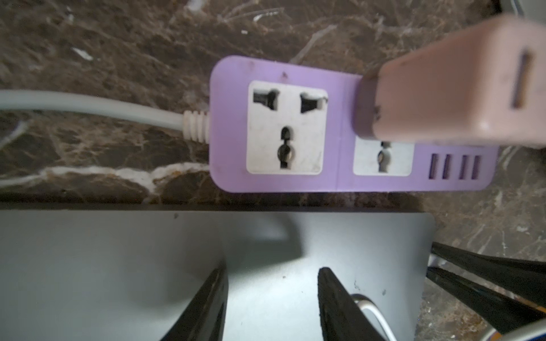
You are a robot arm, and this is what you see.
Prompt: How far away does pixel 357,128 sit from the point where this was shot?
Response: Looks like 3.3 inches.

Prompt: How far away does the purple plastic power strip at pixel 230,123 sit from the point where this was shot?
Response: Looks like 2.9 inches.

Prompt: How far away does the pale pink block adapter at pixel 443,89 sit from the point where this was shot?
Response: Looks like 2.0 inches.

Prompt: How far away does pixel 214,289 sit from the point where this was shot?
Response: Looks like 3.1 inches.

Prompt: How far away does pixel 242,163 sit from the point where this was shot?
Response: Looks like 3.0 inches.

